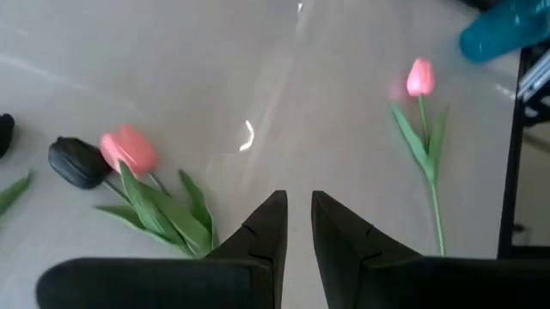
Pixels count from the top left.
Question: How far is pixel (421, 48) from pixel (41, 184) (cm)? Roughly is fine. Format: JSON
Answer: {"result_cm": 45}

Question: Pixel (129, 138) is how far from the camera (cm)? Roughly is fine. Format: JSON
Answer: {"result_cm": 23}

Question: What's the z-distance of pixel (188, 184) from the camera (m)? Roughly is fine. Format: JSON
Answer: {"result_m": 0.26}

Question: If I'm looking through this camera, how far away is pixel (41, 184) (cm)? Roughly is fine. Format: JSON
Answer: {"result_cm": 23}

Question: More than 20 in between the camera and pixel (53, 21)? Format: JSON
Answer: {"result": false}

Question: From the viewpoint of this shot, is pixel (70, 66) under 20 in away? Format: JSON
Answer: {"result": true}

